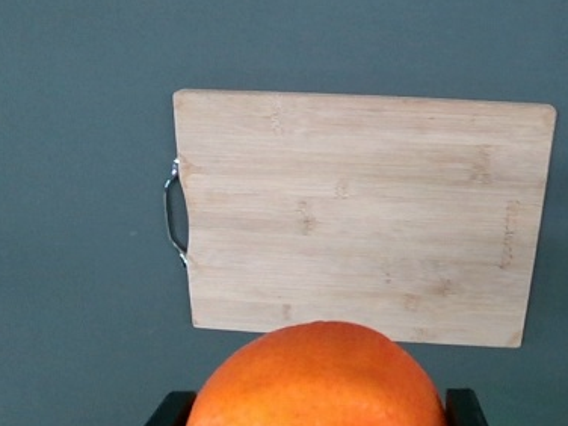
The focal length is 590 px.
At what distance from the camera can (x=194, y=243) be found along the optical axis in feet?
1.891

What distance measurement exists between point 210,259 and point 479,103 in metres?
0.289

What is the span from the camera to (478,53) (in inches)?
18.80

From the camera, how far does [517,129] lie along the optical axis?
478 millimetres

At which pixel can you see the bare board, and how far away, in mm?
(363, 216), 532 mm

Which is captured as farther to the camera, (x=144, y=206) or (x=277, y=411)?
(x=144, y=206)

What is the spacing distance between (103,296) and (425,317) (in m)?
0.329

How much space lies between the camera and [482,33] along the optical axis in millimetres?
472

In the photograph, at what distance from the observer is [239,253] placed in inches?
22.48

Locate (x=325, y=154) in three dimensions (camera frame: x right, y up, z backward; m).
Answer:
(0.038, 0.051, -0.519)

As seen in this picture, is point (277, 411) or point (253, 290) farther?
point (253, 290)

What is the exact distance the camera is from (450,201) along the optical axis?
511mm

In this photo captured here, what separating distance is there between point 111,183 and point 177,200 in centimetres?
6.6

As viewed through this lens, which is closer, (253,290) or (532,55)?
(532,55)

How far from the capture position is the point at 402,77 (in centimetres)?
49.6

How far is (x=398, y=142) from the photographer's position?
502 millimetres

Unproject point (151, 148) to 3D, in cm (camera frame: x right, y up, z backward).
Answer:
(-12.0, 5.9, -56.1)

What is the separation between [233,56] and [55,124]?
0.183m
